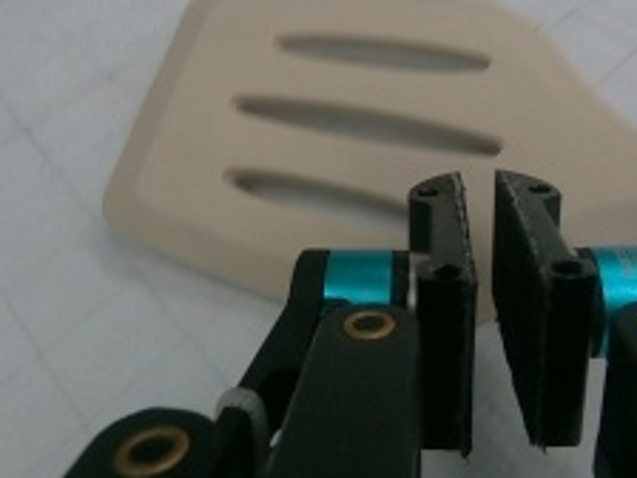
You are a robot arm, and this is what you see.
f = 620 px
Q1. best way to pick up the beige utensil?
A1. Grip it at the narrower part toward the right rather than across the wide slotted head.

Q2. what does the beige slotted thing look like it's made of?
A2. It looks like smooth plastic or silicone.

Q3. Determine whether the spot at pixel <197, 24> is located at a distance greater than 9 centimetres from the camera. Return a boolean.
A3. true

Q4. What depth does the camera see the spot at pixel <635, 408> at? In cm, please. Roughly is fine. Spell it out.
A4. six centimetres

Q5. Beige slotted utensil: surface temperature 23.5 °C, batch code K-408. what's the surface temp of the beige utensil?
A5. 23.5 °C

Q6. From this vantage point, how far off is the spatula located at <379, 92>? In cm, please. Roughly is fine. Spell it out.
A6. fifteen centimetres

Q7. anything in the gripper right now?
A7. It doesn't look like it's holding anything; the jaws are slightly open.

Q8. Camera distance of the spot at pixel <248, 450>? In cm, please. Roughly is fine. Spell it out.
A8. six centimetres

